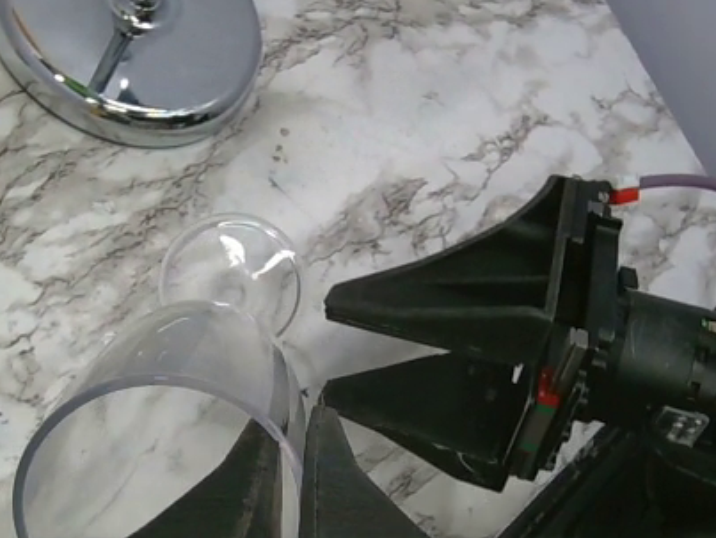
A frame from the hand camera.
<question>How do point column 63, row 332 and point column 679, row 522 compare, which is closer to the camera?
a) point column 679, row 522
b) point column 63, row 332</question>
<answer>b) point column 63, row 332</answer>
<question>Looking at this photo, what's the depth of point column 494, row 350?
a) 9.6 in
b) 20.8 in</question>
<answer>a) 9.6 in</answer>
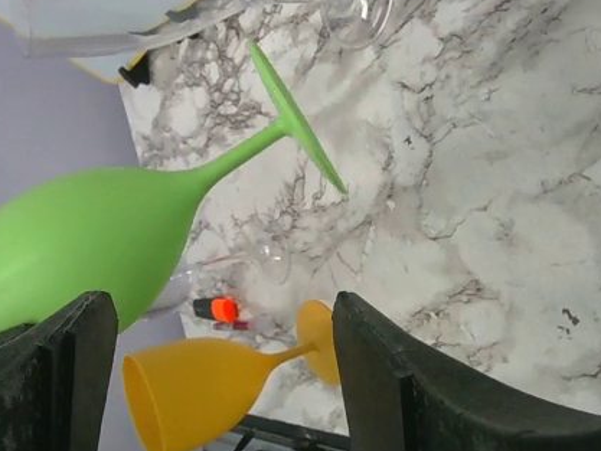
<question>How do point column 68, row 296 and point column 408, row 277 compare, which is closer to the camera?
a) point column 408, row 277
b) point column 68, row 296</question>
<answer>b) point column 68, row 296</answer>
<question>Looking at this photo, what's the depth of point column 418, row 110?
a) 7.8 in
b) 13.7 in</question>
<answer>b) 13.7 in</answer>
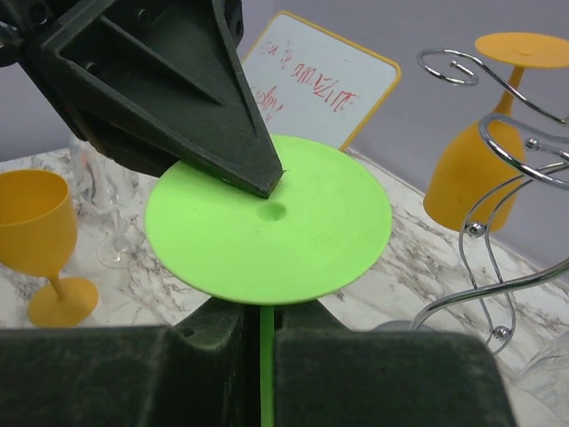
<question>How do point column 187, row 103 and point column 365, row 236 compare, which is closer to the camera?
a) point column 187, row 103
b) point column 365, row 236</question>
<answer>b) point column 365, row 236</answer>
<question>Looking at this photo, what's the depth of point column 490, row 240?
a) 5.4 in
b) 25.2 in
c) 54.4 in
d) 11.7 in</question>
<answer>b) 25.2 in</answer>
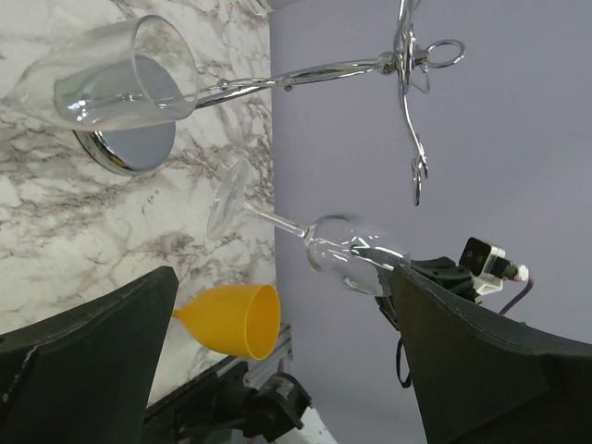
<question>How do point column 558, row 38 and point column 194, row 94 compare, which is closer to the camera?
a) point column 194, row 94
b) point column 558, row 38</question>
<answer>a) point column 194, row 94</answer>
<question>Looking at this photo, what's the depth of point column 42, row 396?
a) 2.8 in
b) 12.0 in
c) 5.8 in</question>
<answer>a) 2.8 in</answer>
